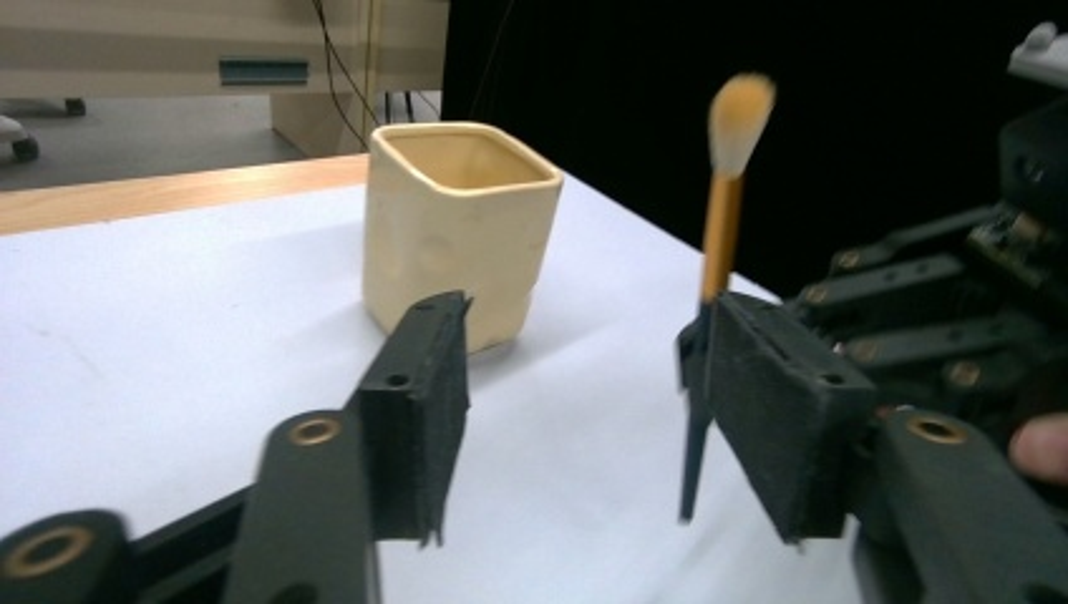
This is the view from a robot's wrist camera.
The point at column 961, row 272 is 15.4 cm above the table.
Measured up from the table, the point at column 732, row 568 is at 0.0 cm.
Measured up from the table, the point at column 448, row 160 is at 8.9 cm.
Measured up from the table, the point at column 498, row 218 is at 9.4 cm.
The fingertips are 14.5 cm off the table.
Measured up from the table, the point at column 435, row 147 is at 9.6 cm.
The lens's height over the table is 21.3 cm.
